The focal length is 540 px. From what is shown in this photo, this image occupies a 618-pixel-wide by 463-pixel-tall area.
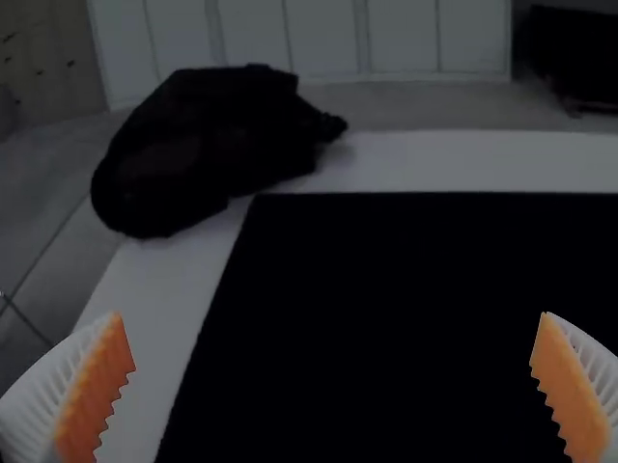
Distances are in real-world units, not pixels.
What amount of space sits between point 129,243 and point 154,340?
9.70 inches

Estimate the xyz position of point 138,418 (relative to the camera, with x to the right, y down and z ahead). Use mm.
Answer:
(-222, 199, 528)

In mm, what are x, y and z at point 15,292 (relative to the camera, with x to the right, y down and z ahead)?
(-1437, 231, 1953)

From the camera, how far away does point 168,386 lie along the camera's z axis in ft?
1.861

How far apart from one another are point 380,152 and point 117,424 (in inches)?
26.54

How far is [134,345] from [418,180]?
52.7 centimetres

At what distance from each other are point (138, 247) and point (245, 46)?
281.3cm

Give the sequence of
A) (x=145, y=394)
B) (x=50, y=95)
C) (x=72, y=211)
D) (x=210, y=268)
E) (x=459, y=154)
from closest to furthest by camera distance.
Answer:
(x=145, y=394) → (x=210, y=268) → (x=459, y=154) → (x=72, y=211) → (x=50, y=95)

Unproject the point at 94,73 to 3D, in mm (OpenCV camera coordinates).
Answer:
(-1842, -1269, 3453)

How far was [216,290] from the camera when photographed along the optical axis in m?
0.679

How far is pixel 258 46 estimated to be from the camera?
129.09 inches

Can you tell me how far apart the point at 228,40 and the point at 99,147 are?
1107mm

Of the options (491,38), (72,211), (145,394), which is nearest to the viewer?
(145,394)

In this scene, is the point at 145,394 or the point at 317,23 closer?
the point at 145,394

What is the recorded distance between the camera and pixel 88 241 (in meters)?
2.231

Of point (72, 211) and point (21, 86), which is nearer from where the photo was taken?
point (72, 211)

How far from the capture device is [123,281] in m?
0.733

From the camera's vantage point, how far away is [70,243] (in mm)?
2239

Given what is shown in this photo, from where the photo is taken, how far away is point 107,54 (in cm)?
334.0

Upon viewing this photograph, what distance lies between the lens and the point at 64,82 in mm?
3505

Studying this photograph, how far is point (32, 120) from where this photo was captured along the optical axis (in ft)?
12.217

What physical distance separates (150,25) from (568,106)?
279.9 centimetres

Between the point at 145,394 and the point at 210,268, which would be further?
the point at 210,268
